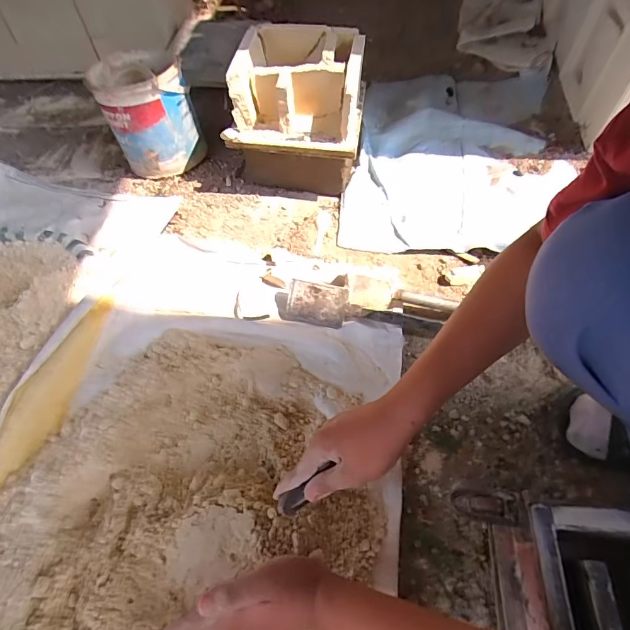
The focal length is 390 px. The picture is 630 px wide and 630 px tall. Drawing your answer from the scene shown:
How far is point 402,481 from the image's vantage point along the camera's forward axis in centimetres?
50.8

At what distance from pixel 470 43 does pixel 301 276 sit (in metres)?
0.989

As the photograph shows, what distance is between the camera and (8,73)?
1.086 metres

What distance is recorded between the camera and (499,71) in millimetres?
1017

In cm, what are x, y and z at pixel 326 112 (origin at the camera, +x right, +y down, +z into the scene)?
(2.2, -37.6, 72.1)

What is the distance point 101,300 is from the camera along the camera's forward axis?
63.7 centimetres

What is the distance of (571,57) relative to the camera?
933 mm

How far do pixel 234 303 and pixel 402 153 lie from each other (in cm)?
51.1

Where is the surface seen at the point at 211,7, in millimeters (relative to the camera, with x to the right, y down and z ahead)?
(-318, -953, 1200)

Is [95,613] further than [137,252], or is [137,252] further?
[137,252]

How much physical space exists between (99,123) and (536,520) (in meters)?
1.178

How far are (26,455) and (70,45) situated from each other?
1025 mm

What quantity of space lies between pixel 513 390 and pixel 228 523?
42.3 cm

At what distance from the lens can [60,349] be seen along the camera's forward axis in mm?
580

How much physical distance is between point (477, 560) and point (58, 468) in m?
0.509

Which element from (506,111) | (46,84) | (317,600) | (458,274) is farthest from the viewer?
(46,84)

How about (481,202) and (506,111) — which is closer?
(481,202)

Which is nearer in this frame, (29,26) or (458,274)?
(458,274)

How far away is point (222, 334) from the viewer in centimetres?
62.6

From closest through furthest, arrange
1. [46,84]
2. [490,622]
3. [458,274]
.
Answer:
[490,622]
[458,274]
[46,84]

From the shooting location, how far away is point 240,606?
1.206ft

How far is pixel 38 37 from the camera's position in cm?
99.8

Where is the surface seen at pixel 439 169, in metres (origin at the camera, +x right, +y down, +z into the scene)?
(0.264, -0.310, 0.822)
